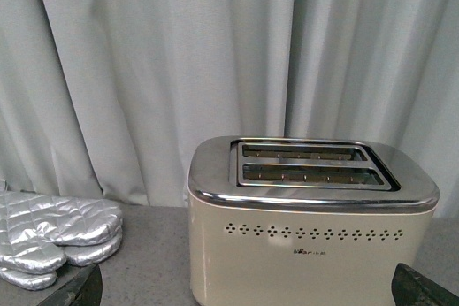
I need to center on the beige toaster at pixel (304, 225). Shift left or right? Should be right.
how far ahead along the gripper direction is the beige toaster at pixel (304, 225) Close to 0.196 m.
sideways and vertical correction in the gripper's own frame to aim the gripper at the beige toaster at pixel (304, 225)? You'd move 0.078 m right and 0.122 m down.
